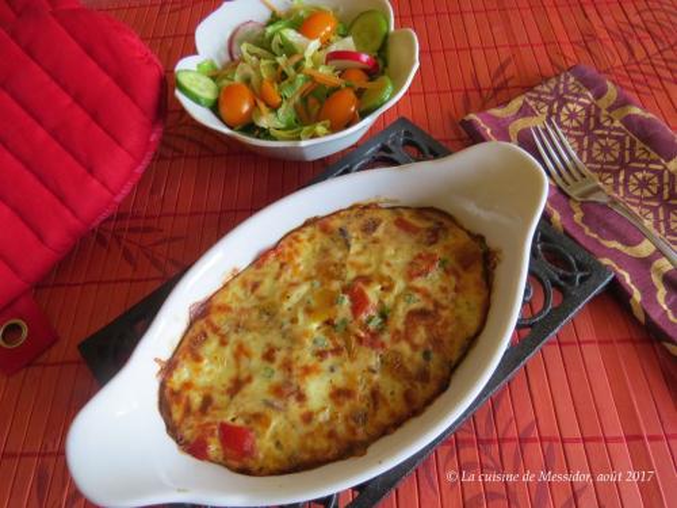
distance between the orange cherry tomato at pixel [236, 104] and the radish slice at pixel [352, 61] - 8.0 centimetres.
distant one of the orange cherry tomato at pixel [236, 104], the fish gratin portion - The orange cherry tomato.
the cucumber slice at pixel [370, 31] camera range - 48.1 centimetres.
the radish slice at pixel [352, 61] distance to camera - 46.5 centimetres.
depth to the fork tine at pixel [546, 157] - 46.4 centimetres.
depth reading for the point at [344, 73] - 46.9 centimetres.
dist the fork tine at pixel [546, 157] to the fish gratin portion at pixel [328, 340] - 19.1 centimetres.
